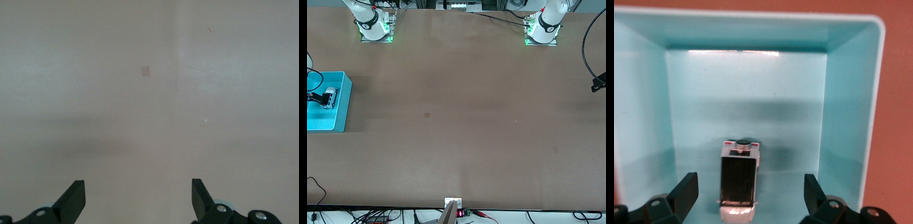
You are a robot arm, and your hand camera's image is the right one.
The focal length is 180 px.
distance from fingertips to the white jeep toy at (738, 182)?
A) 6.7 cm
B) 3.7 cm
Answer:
A)
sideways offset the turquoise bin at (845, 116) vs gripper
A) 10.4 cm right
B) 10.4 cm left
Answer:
A)
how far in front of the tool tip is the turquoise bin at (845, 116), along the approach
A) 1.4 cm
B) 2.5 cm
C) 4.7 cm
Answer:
C)
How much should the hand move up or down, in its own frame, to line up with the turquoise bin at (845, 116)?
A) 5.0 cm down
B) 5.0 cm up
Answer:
B)
